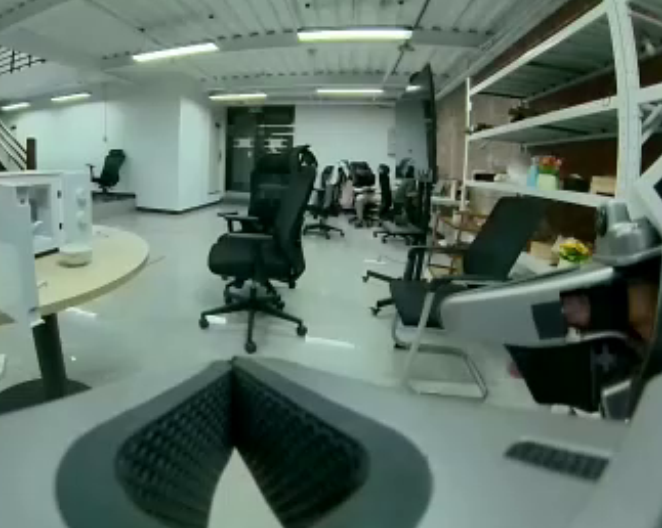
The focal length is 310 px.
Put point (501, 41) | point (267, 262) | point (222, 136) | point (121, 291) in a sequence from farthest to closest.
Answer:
point (222, 136), point (501, 41), point (121, 291), point (267, 262)

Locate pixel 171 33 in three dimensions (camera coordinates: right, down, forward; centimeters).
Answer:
(-200.2, -315.2, 309.1)

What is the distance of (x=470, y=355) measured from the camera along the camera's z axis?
6.790 ft

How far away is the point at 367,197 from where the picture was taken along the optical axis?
5.796 m

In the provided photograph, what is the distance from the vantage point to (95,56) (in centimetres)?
325.5

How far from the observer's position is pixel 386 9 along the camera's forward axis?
298.4 cm

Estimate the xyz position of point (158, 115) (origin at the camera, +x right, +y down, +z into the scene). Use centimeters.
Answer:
(-311.1, -277.6, 471.7)

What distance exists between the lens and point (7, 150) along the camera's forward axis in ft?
11.587

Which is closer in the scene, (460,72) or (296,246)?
(296,246)

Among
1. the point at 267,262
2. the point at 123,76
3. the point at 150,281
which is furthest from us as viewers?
the point at 123,76

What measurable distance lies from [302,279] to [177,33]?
368.8cm

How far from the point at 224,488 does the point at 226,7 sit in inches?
164.32

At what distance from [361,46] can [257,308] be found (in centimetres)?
406.8

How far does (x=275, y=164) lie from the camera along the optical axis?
2.640 m

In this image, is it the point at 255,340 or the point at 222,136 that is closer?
the point at 255,340

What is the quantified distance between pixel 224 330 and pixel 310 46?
3.880 m

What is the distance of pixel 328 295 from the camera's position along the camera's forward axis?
2.768 metres

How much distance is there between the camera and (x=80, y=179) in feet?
2.409

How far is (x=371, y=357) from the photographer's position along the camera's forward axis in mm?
1942

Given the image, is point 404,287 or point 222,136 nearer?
point 404,287

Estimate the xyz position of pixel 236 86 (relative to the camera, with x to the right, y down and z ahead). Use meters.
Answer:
(-1.655, -3.398, 5.122)

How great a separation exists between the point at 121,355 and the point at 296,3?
3.760 meters

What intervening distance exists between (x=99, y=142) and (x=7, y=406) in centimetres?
573.1
